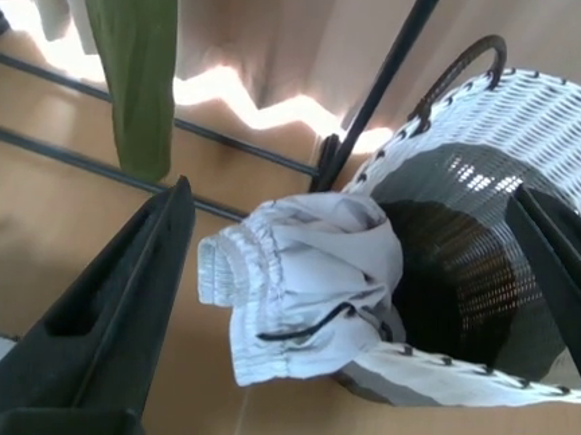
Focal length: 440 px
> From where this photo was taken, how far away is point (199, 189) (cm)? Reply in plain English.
Measured from the camera, point (199, 189) is 83.7 cm away.
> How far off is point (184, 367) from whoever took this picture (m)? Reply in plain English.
Point (184, 367) appears at a camera distance of 0.713 m.
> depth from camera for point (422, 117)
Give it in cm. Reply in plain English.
Point (422, 117) sits 46.4 cm from the camera.
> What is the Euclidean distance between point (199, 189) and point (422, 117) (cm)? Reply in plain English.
As the crow flies, point (199, 189) to point (422, 117) is 48.8 cm.
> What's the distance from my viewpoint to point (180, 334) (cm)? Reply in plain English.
The distance between the lens and point (180, 334) is 73.0 cm.
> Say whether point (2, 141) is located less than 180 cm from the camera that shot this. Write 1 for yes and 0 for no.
1
